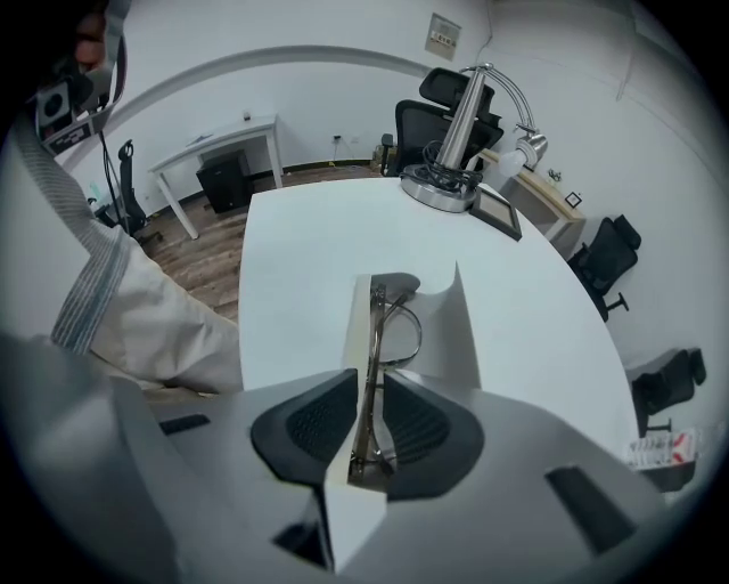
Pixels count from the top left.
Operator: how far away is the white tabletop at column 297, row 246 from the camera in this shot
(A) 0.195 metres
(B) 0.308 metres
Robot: (A)
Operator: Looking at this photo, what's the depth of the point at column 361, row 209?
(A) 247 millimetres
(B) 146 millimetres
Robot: (A)
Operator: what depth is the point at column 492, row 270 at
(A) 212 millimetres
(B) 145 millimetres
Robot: (A)
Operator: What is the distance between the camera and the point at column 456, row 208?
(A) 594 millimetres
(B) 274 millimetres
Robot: (B)
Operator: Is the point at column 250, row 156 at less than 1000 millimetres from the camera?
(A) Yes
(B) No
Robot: (B)
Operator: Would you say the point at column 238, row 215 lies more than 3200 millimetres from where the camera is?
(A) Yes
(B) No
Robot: (B)
